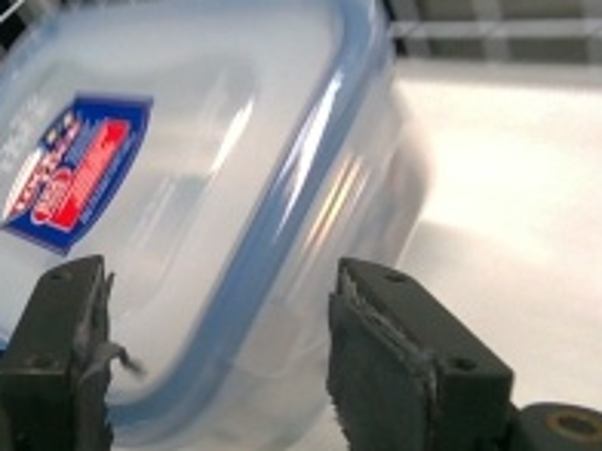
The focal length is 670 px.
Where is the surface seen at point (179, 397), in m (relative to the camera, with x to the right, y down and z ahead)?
(-0.029, 0.042, 0.158)

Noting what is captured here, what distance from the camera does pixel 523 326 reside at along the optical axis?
1.215 ft

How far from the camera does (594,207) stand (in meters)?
0.403

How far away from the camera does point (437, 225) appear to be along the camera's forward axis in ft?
1.423

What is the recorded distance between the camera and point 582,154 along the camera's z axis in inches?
16.96

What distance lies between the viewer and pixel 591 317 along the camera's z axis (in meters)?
0.361

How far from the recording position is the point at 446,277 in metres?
0.407

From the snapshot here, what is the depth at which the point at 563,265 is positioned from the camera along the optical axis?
38.6 centimetres

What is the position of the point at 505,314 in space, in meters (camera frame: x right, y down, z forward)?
(0.105, 0.048, 0.379)

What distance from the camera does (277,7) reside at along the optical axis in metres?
0.221

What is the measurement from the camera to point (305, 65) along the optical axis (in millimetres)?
199

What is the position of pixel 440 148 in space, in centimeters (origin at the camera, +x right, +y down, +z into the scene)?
(8.9, -5.0, 47.7)
